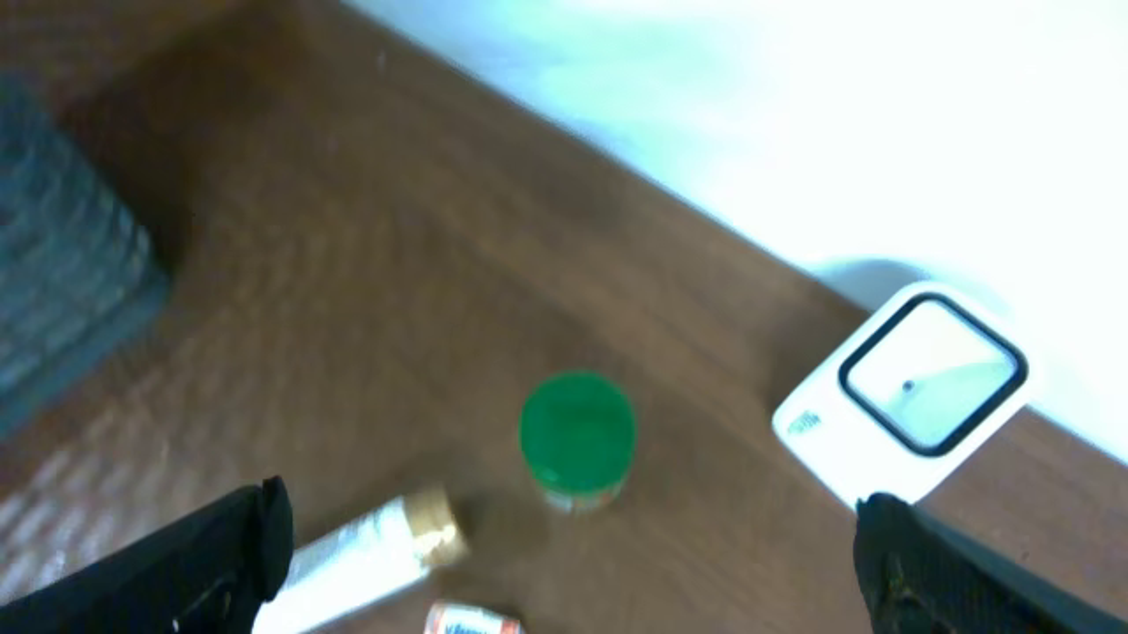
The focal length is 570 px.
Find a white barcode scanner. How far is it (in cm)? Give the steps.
Position in the image: (919, 388)
Opposite edges: (820, 480), (994, 317)
Apparent size = √((994 - 820)² + (480 - 317)²) = 238 px
Physical size ≈ 14.1 cm
Depth = focal length · physical size / apparent size = 570 · 14.1 / 238 = 33.8 cm
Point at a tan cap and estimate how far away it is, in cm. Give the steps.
Position in the image: (436, 534)
Opposite edges: (421, 489), (447, 565)
Apparent size = √((447 - 421)² + (565 - 489)²) = 80 px
Physical size ≈ 4.6 cm
Depth = focal length · physical size / apparent size = 570 · 4.6 / 80 = 32.8 cm
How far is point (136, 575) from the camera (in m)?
0.066
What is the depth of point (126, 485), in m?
0.398
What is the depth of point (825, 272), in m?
0.446
